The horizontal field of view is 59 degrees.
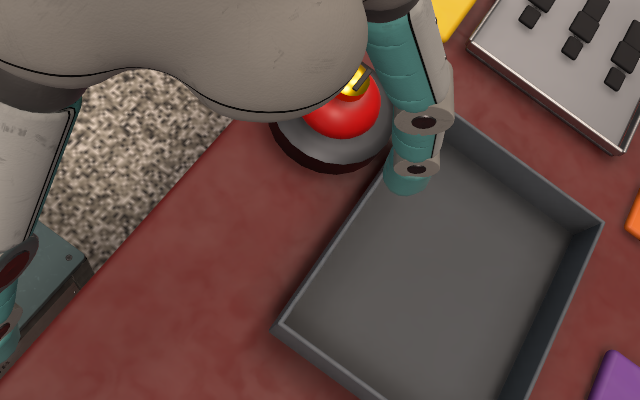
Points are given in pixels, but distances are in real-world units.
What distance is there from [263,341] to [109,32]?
39.2cm

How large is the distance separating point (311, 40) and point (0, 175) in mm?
76

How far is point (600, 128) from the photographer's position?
619mm

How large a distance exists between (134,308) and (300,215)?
159mm

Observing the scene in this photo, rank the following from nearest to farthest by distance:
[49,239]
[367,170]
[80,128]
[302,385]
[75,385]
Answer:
[75,385], [302,385], [367,170], [49,239], [80,128]

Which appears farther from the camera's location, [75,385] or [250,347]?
[250,347]

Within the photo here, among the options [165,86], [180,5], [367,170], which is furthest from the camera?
[165,86]

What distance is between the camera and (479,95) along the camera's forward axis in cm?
60.3

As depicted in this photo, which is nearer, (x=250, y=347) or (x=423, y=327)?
(x=250, y=347)

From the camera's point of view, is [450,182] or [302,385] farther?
[450,182]

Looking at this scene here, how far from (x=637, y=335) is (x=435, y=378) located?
8.73 inches

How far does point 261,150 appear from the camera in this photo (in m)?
0.518

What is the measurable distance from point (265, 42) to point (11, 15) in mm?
42

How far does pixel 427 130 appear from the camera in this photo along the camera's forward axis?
208mm

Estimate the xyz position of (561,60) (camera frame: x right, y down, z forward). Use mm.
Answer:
(273, -158, 639)

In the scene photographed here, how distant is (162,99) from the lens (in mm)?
1440

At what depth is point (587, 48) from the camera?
65.6cm

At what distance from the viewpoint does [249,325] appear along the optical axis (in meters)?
0.462

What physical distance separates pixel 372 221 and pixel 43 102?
0.415 m

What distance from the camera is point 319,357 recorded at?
1.408 ft

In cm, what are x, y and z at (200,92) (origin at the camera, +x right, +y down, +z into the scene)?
(-2.3, -2.1, 11.0)

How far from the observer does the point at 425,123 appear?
0.203m

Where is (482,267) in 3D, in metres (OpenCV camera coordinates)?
(0.152, 0.063, 0.529)
